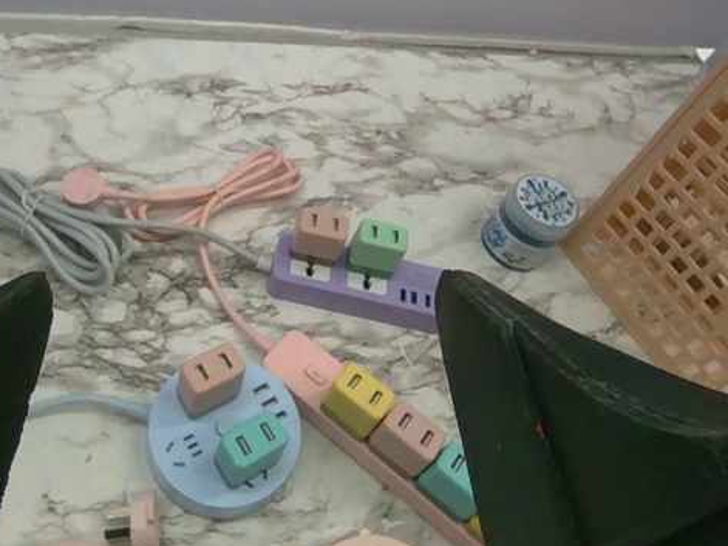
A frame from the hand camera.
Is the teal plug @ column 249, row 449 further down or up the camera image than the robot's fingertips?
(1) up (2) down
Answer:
2
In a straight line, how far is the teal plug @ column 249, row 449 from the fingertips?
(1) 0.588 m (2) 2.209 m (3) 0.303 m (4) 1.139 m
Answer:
3
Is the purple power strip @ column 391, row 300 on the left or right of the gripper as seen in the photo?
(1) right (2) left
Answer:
1
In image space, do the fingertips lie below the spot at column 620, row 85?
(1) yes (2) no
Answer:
1
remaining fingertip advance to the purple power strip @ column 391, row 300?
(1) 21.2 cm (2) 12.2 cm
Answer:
1
